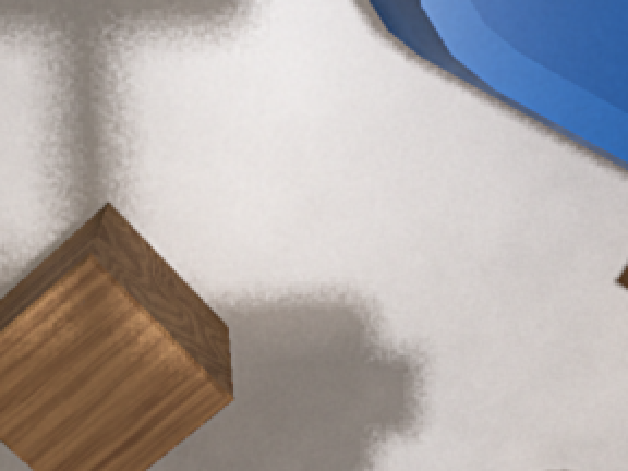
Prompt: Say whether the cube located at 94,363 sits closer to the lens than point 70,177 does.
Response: Yes.

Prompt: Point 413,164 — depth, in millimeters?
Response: 241 mm.

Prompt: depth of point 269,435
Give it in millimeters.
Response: 258 mm.

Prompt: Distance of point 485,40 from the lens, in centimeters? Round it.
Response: 17 cm.

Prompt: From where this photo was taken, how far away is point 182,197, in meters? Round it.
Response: 0.24 m.

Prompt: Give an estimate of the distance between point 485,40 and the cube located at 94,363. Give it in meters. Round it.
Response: 0.10 m.

